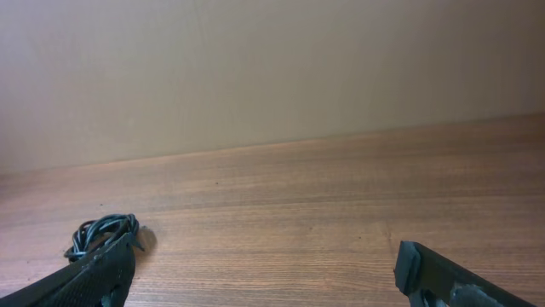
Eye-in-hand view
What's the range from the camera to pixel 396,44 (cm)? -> 52.2
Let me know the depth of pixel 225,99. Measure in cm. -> 61.6
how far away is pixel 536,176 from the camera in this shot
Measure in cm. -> 37.8
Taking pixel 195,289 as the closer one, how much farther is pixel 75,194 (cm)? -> 28.0
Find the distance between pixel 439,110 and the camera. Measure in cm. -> 56.4
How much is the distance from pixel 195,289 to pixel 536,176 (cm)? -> 47.4
